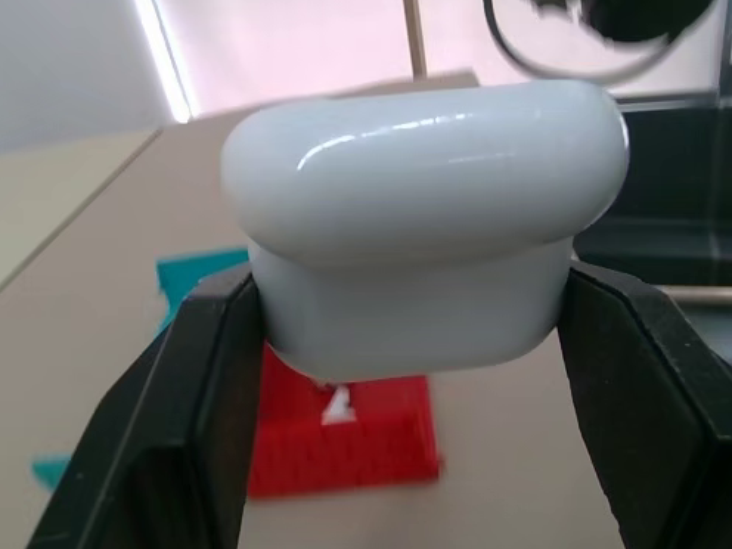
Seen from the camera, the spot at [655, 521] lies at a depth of 69 mm.
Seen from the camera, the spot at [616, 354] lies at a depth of 77 mm.
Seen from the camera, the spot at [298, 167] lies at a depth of 70 mm.
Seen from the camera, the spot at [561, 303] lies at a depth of 92 mm.
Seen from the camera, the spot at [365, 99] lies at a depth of 76 mm.
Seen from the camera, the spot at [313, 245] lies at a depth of 74 mm.
